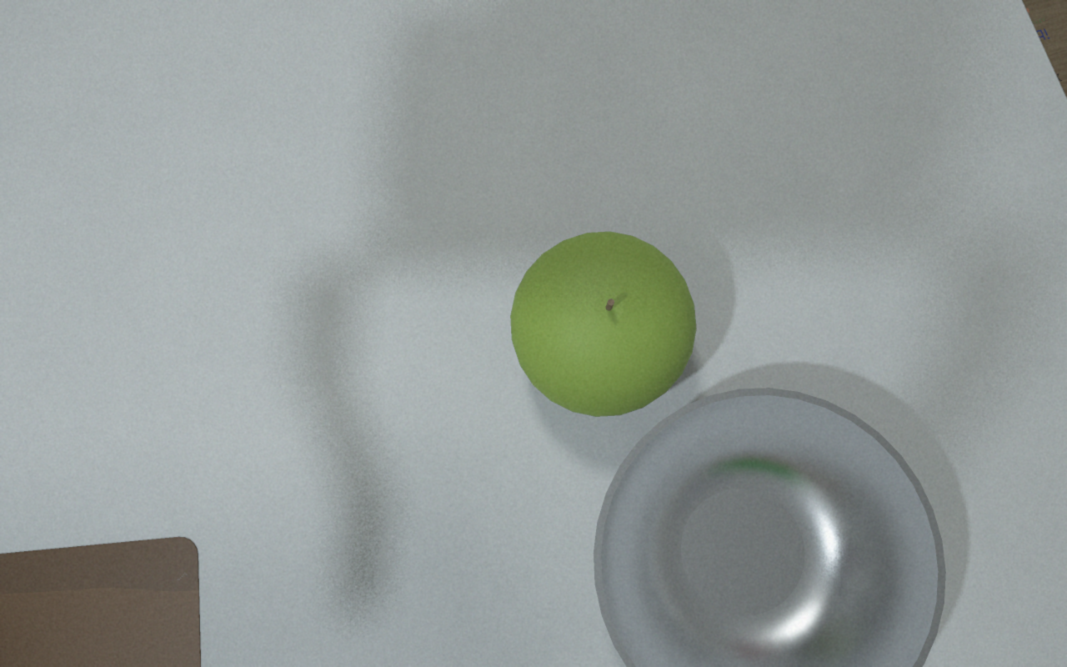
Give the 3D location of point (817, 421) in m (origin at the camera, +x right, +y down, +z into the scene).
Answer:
(0.116, 0.036, 0.328)

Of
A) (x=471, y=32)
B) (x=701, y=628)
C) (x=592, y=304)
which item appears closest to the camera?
(x=592, y=304)

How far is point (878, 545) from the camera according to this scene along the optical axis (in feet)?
1.09

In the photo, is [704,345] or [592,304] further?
[704,345]

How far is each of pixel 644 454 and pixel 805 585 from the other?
0.315ft

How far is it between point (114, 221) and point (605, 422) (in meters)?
0.25

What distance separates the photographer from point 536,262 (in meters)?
0.33

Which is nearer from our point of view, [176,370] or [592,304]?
[592,304]

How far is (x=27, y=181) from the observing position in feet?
1.27

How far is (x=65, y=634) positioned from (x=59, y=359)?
12.2 centimetres

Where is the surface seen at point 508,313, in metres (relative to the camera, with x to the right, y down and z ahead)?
(-0.012, -0.009, 0.372)

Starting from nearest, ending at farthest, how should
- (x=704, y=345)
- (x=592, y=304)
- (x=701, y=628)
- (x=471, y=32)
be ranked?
(x=592, y=304) < (x=701, y=628) < (x=704, y=345) < (x=471, y=32)

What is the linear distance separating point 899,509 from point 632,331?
134 millimetres

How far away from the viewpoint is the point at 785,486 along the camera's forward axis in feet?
1.16

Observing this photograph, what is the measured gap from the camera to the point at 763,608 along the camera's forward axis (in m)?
0.34

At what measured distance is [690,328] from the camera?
0.32 meters

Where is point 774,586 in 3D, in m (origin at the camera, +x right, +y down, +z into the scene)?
(0.104, 0.110, 0.346)

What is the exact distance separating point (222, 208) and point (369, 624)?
20.5cm

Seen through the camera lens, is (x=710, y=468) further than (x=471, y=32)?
No

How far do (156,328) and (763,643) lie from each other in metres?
0.31

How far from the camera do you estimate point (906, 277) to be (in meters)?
0.37

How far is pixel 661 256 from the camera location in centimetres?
31.9

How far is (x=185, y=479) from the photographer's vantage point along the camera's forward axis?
0.36 m
